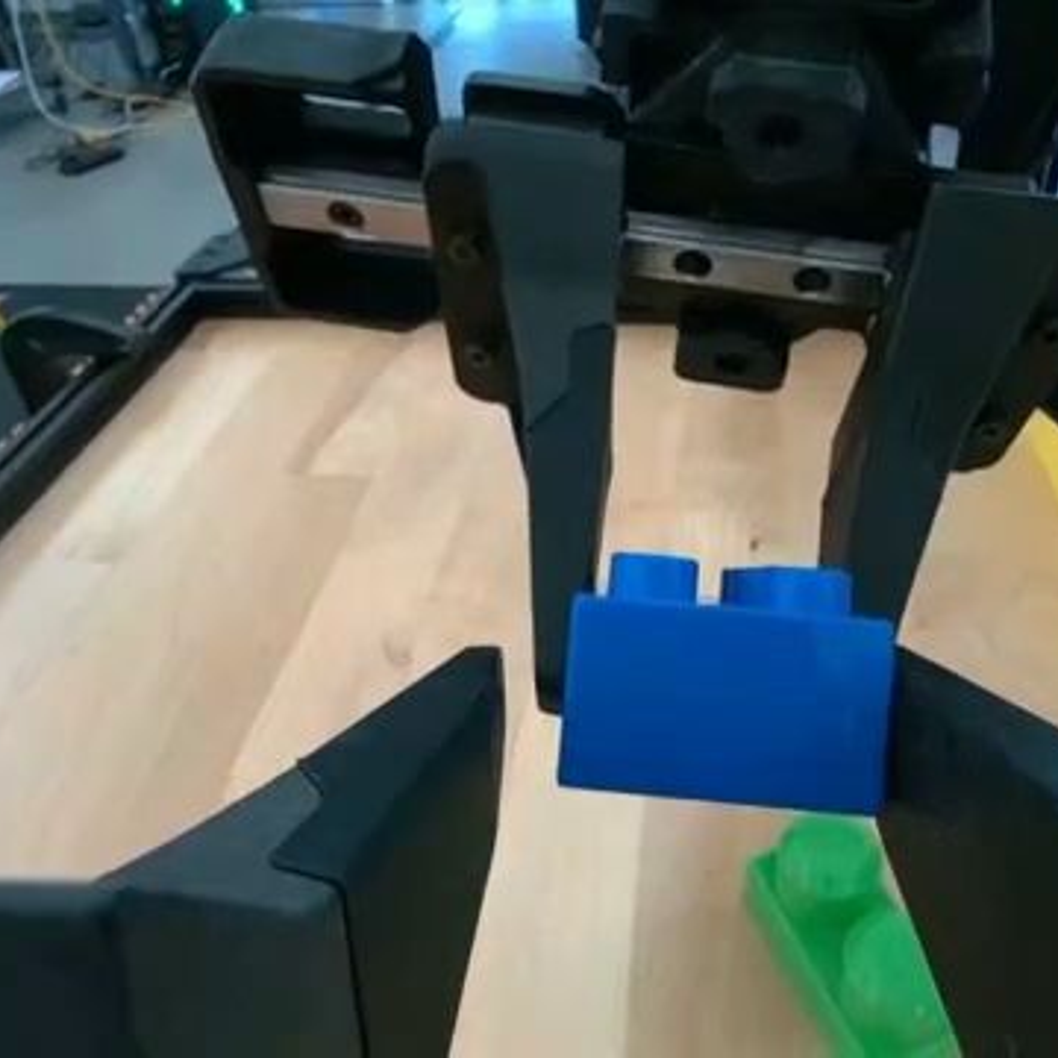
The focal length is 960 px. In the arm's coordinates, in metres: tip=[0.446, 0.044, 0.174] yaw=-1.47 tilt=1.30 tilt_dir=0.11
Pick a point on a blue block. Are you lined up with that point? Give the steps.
Blue block: pixel (730, 692)
Going straight down, the gripper lands at: (677, 703)
Offset right in the image ≈ 0.005 m
Offset up in the image ≈ -0.008 m
Image right, in the arm's axes = (cos(yaw), sin(yaw)) = (cos(-1.47), sin(-1.47)) = (0.101, -0.995)
Image up, in the arm's axes = (-sin(yaw), cos(yaw)) = (0.995, 0.101)
Move = offset right * image right + offset up * image up = 0.005 * (0.101, -0.995) + (-0.008) * (0.995, 0.101) = (-0.007, -0.006) m
New position = tip + move = (0.446, 0.044) + (-0.007, -0.006) = (0.439, 0.038) m
Length of the move = sqrt((-0.007)^2 + (-0.006)^2) = 0.009 m
Lined up (within 0.02 m)? 0.009 < 0.02, so yes
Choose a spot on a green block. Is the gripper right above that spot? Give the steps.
Green block: pixel (839, 936)
Going straight down, the gripper lands at: (677, 703)
Offset right in the image ≈ 0.046 m
Offset up in the image ≈ 0.061 m (as if seen from straight overhead; perspective puts the point's pixel below the landing spot)
Image right, in the arm's axes = (cos(yaw), sin(yaw)) = (cos(-1.47), sin(-1.47)) = (0.101, -0.995)
Image up, in the arm's axes = (-sin(yaw), cos(yaw)) = (0.995, 0.101)
Move = offset right * image right + offset up * image up = 0.046 * (0.101, -0.995) + 0.061 * (0.995, 0.101) = (0.065, -0.040) m
New position = tip + move = (0.446, 0.044) + (0.065, -0.040) = (0.511, 0.004) m
Length of the move = sqrt(0.065^2 + (-0.040)^2) = 0.076 m
Lined up (within 0.02 m)? 0.076 >= 0.02, so no
